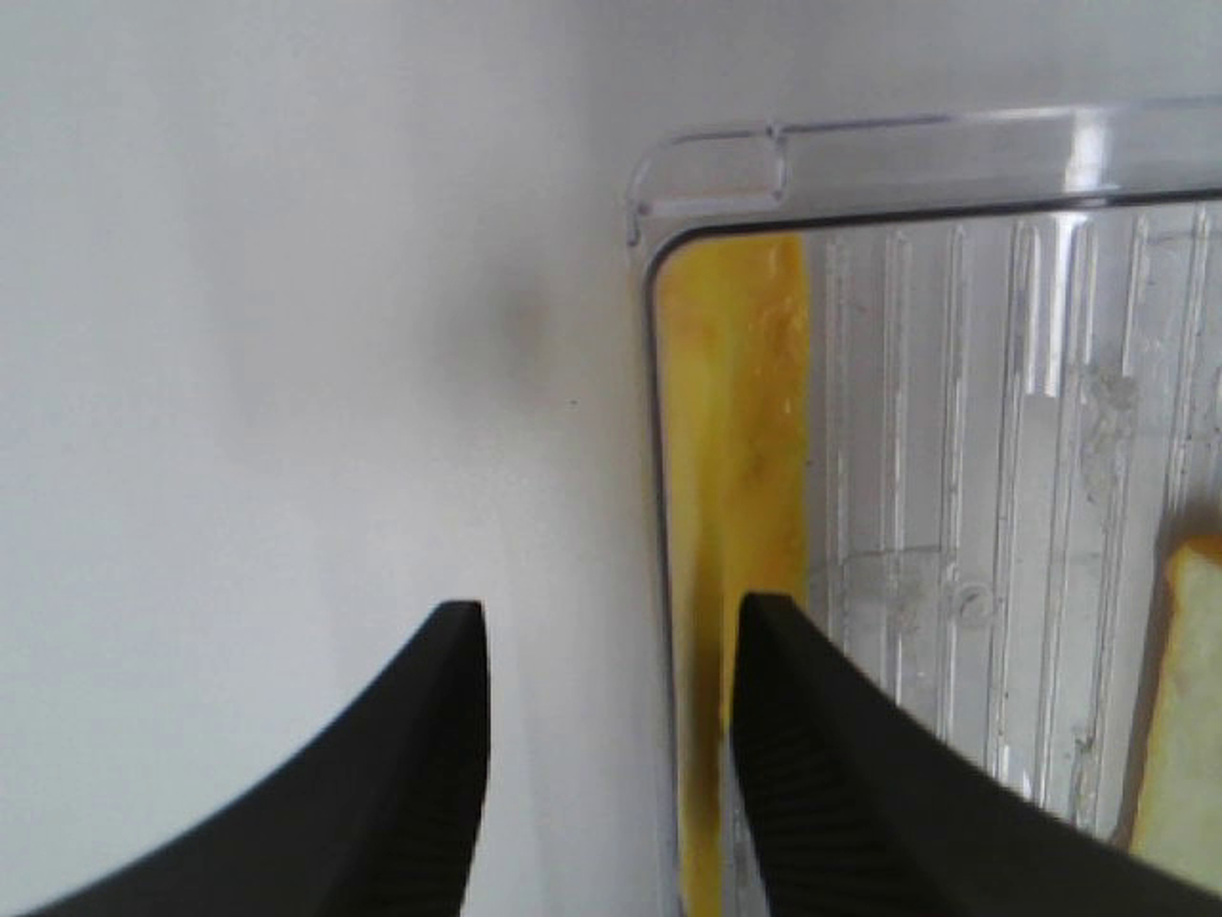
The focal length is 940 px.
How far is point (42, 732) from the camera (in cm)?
20.0
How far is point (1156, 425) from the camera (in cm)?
18.6
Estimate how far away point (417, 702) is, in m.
0.090
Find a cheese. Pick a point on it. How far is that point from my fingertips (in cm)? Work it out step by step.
Where the fingertips would meet: pixel (606, 664), depth ~ 12.1 cm
Cheese: pixel (736, 478), depth ~ 17.3 cm
Forward = object depth - fingertip depth = 17.3 - 12.1 = 5.2 cm
Right of the fingertips ~ 2.4 cm
Down from the fingertips ~ -2.0 cm
Straight-line distance = sqrt(forward**2 + right**2 + down**2) = sqrt(5.2**2 + 2.4**2 + (-2.0)**2) = 6.1 cm
